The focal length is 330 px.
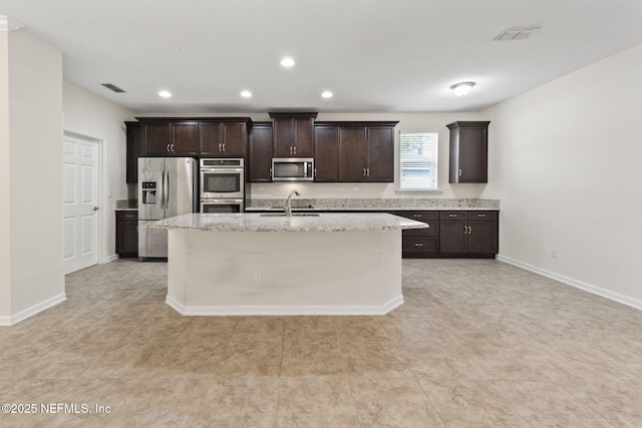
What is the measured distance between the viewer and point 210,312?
306cm

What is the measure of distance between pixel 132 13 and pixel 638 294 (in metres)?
5.40

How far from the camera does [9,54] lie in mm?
2850

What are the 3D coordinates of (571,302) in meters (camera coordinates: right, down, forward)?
(2.62, 0.92, 3.45)

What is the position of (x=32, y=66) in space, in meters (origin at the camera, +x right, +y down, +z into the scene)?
(-2.69, -1.38, 3.07)

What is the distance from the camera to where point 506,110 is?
17.7 feet

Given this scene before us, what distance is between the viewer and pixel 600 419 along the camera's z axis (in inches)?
64.2

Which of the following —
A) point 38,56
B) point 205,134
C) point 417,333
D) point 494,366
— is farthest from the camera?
point 205,134

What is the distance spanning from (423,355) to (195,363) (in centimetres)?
155

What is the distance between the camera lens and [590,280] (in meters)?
3.87

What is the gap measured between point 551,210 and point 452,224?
148 cm

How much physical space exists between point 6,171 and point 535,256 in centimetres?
623

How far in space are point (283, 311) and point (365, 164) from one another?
139 inches

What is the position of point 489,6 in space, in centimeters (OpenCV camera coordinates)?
(135, -167, 264)

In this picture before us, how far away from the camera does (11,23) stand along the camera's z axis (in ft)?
9.28

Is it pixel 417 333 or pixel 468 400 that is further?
pixel 417 333

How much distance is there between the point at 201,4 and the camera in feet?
8.53

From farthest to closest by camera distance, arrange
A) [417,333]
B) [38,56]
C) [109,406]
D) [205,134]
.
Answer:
1. [205,134]
2. [38,56]
3. [417,333]
4. [109,406]

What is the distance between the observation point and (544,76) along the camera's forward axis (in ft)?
14.0

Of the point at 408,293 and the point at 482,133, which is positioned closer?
the point at 408,293

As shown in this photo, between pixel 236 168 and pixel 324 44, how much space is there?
2.85 m

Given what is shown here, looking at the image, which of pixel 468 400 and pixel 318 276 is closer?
pixel 468 400

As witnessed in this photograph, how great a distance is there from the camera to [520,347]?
2404mm
